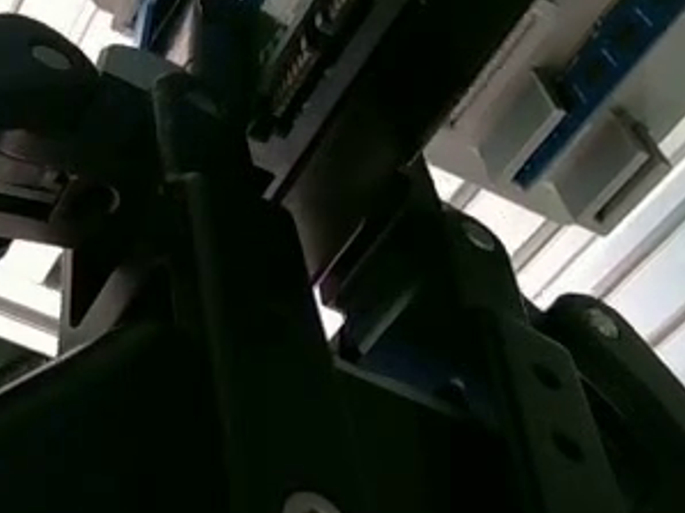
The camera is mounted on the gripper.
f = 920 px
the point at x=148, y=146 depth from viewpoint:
11.0 cm
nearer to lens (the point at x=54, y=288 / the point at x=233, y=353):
the point at x=233, y=353
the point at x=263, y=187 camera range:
11.7 cm
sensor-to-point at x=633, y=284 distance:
39.9 cm
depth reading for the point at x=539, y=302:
40.1 cm
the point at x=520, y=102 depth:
31.7 cm
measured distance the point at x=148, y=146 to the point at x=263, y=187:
1.6 cm
